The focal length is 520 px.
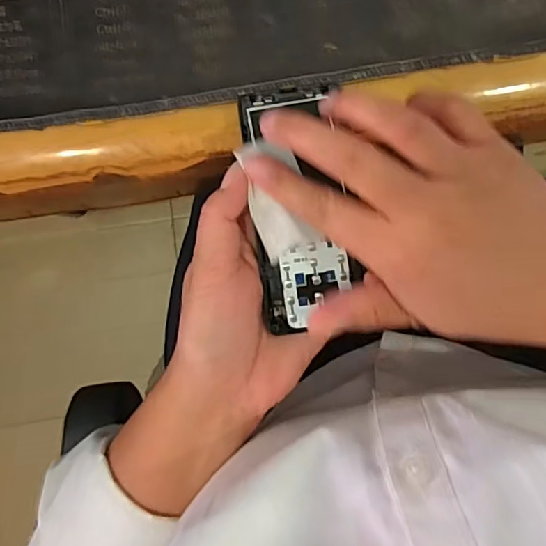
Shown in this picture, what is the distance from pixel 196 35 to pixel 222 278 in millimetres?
133

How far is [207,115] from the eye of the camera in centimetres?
26.8

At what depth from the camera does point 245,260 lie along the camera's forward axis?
266mm

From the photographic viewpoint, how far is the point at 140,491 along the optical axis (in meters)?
0.294

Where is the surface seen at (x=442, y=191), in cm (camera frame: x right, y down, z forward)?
(7.0, -3.6, 21.4)

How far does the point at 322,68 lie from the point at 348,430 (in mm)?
180

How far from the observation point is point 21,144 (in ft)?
0.862

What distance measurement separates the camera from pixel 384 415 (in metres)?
0.252

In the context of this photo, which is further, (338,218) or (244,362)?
(244,362)

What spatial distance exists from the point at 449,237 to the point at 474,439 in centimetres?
7.7

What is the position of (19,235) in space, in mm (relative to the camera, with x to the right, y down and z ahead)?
(-534, -89, 1070)

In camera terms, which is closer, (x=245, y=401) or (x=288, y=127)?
(x=288, y=127)

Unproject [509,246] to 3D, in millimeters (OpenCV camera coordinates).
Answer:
(97, -14, 219)

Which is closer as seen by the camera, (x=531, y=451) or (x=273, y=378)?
(x=531, y=451)

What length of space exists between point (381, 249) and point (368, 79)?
10.3 cm

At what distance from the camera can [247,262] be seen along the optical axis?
0.876 ft

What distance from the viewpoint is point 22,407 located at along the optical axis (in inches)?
45.13

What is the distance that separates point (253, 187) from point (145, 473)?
157 millimetres

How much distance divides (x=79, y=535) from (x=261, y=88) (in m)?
0.259

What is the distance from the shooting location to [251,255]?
0.887ft

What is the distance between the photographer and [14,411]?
3.745 ft
